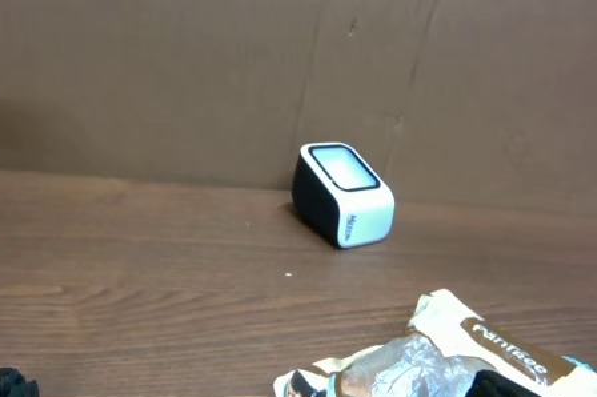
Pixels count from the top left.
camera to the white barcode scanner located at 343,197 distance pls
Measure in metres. 0.49 metres
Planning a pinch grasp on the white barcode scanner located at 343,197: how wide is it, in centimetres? 10 centimetres
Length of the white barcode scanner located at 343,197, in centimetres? 14 centimetres
